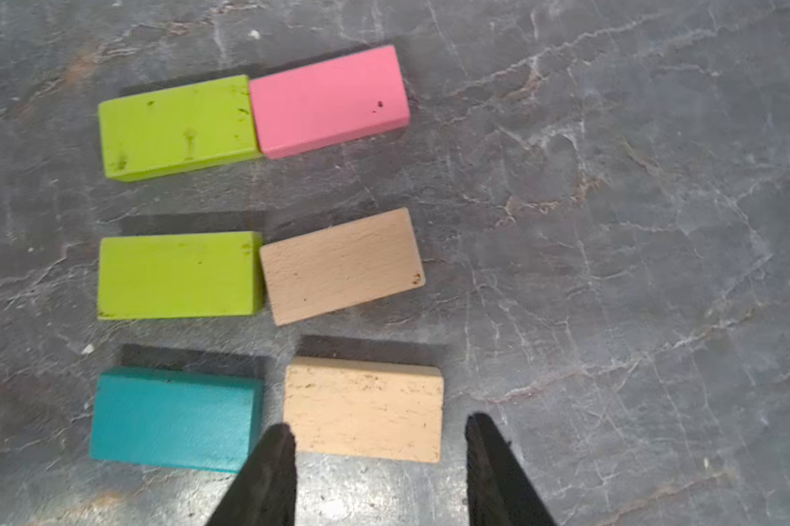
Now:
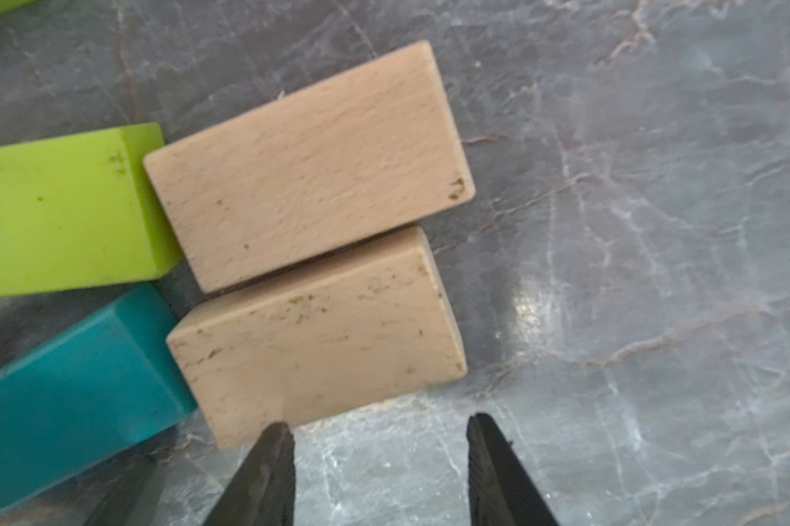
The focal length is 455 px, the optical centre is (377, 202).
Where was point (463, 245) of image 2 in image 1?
[419, 319]
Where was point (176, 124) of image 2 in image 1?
[272, 233]
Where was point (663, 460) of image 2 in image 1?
[538, 477]
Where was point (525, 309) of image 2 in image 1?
[452, 361]
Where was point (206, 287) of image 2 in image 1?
[278, 321]
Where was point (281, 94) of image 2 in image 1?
[330, 225]
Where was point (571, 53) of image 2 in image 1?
[476, 222]
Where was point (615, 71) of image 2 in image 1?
[497, 233]
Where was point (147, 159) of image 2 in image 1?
[262, 248]
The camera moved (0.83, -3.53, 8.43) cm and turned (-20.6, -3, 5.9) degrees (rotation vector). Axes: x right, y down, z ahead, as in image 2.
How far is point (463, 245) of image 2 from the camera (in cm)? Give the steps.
Match in image 1: (419, 319)
Lens distortion: small, but non-square pixels can throw off triangulation
Depth by eye ≈ 10.4 cm
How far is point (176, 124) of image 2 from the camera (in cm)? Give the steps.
Match in image 1: (272, 233)
Lens distortion: small
Corrected for the turn = (272, 233) rotated by (20.6, 3, -5.9) degrees = (289, 76)
Parallax in x = 289 − 176 = 113 px
Pixels from centre = 289 − 377 = -88 px
Depth = (focal length × move right − pixels from centre × move ahead) / parallax = (455 × 0.83 − (-88) × 8.43) / 113 = (377.65 − (-741.84)) / 113 = 1119.49 / 113 = 9.9 cm
